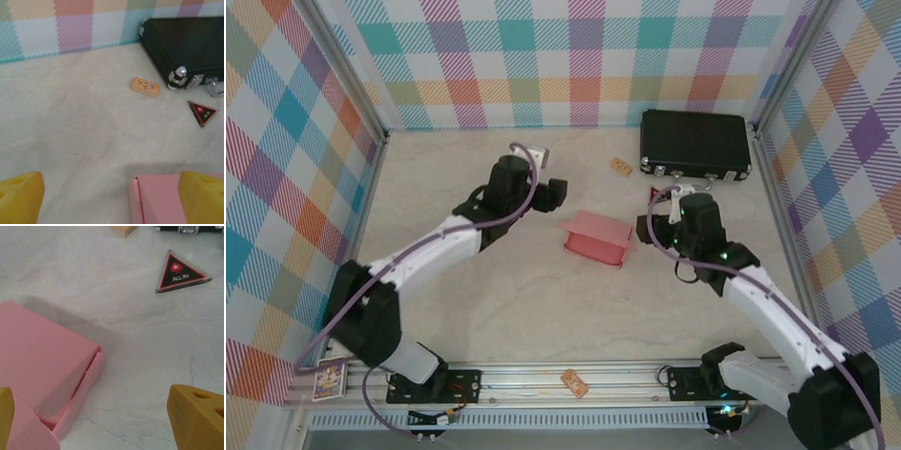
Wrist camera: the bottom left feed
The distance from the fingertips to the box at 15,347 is 5.8 inches.
